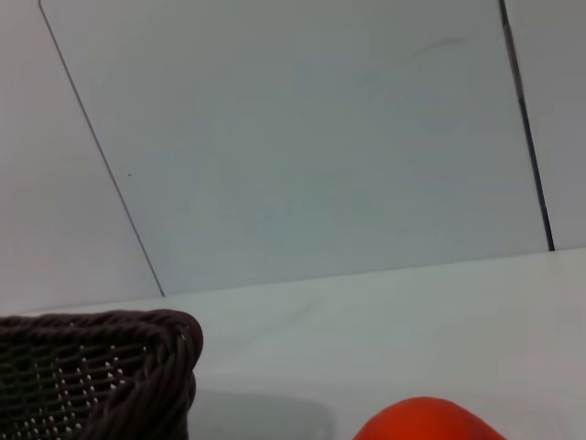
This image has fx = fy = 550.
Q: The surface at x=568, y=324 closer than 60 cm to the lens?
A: Yes
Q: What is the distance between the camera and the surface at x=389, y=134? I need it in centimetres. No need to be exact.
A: 52
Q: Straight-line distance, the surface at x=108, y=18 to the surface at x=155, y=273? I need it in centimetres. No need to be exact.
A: 32
